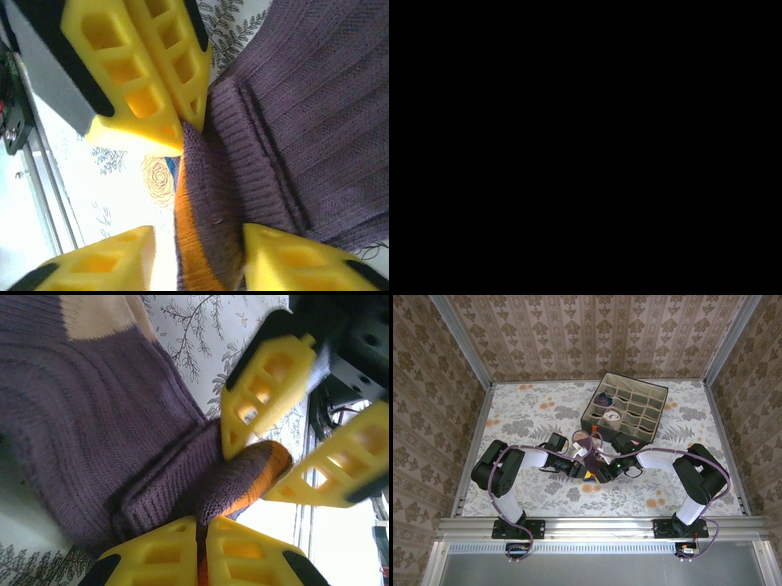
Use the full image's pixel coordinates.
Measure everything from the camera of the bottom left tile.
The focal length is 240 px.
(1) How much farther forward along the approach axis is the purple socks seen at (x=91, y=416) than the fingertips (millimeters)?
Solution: 16
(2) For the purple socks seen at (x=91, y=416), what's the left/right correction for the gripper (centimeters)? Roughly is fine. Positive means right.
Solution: -4
